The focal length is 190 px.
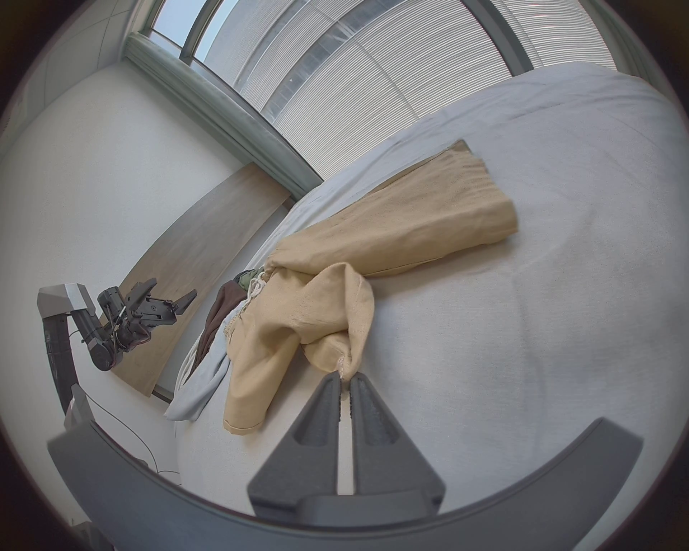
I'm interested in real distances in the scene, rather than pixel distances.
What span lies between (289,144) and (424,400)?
1499 mm

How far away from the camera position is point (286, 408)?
15.2cm

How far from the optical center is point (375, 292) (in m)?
0.164

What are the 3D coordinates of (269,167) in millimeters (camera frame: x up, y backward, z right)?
(754, -1135, -521)

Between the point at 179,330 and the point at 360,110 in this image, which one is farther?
the point at 360,110

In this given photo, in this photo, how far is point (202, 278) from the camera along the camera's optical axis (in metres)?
0.810

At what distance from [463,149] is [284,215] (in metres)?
1.342

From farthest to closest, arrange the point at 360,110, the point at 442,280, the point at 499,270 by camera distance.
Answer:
the point at 360,110 > the point at 442,280 > the point at 499,270

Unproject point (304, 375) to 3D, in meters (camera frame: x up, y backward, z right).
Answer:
(-0.098, -0.168, -0.039)

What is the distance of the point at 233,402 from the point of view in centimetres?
13.0

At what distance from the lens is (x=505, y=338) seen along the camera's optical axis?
7.6 cm

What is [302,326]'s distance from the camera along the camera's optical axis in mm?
129

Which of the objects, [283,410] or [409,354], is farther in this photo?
[283,410]

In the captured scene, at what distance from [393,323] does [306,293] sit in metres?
0.070

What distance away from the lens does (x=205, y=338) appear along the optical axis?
41.6cm

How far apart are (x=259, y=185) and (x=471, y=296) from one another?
4.577 ft

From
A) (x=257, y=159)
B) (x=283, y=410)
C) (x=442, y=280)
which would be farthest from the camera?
(x=257, y=159)

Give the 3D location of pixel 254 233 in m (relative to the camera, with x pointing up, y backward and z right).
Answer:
(0.262, -1.063, -0.549)

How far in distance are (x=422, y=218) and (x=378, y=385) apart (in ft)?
0.418

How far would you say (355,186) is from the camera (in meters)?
0.485

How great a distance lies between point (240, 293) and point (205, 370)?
0.212m

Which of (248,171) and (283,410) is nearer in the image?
(283,410)

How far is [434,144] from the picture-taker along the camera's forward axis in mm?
316
